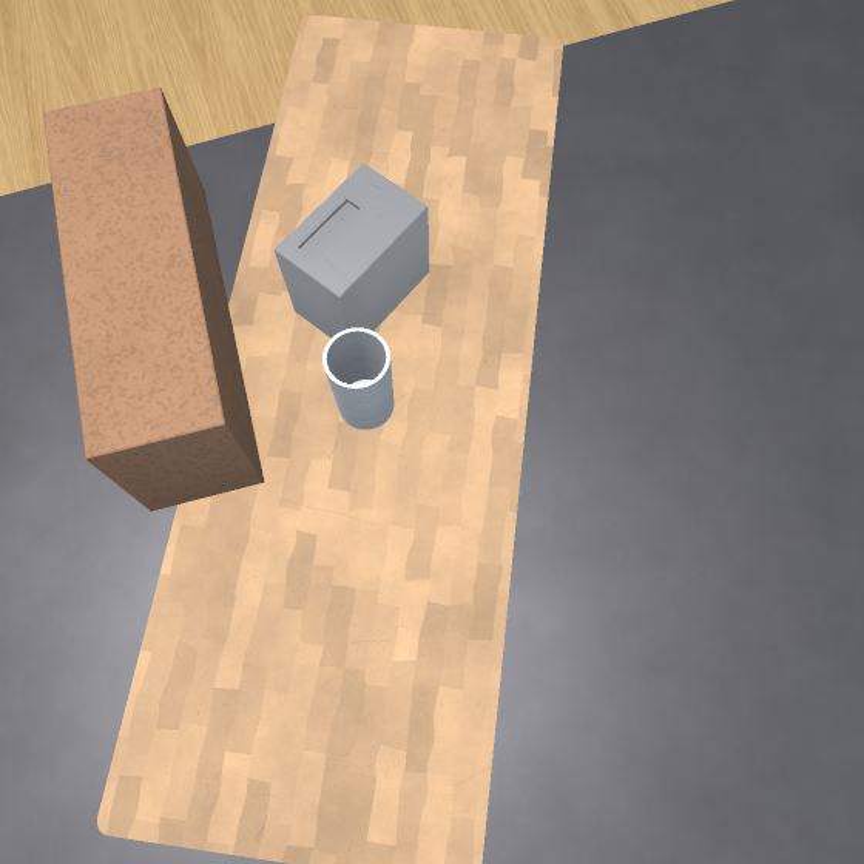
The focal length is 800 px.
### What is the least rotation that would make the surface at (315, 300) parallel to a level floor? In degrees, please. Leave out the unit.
90

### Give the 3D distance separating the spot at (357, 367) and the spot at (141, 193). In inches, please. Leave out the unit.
6

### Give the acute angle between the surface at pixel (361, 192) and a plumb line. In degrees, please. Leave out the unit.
90

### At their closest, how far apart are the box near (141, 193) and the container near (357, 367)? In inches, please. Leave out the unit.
2

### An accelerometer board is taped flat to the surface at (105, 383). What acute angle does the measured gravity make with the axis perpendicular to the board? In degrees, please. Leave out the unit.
0

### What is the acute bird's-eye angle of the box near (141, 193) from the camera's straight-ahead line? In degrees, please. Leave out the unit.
14

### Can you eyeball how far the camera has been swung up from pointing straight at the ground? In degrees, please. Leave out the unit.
21

